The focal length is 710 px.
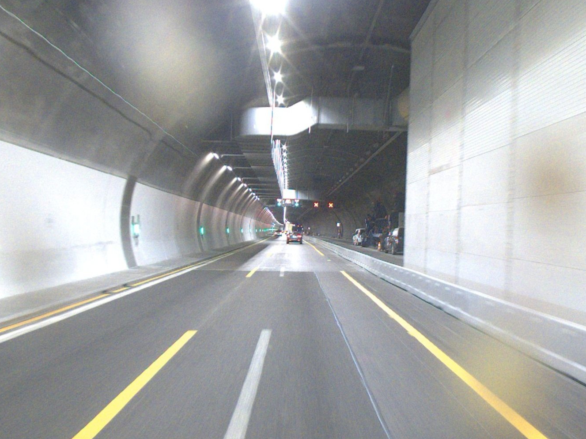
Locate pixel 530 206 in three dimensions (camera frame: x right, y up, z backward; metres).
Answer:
(3.92, 0.21, -11.63)

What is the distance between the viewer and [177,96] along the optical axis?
2399 centimetres

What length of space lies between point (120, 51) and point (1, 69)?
173 inches

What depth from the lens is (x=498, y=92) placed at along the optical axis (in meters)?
13.8

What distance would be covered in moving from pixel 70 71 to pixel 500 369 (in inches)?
454

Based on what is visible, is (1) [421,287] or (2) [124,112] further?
(2) [124,112]

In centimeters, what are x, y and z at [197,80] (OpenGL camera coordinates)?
(-318, 441, -2393)

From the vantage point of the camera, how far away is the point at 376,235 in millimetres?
69608

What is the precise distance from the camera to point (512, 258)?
494 inches

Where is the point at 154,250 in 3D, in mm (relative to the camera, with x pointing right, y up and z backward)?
(-5824, -1271, -30261)

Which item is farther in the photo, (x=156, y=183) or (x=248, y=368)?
(x=156, y=183)

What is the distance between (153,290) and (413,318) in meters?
7.93

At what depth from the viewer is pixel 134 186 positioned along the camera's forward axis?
26.5 meters

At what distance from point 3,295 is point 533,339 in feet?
33.5

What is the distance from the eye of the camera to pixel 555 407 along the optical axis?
6.15m

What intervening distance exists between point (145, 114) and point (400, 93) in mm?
11561

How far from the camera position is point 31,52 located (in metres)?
13.5

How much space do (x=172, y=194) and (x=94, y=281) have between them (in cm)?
1516

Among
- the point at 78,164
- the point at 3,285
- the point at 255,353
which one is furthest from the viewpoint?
the point at 78,164

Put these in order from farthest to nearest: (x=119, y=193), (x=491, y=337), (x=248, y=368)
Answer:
(x=119, y=193) > (x=491, y=337) > (x=248, y=368)

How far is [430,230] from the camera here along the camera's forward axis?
66.4 feet

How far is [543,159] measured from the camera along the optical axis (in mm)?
11169

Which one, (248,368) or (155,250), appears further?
(155,250)
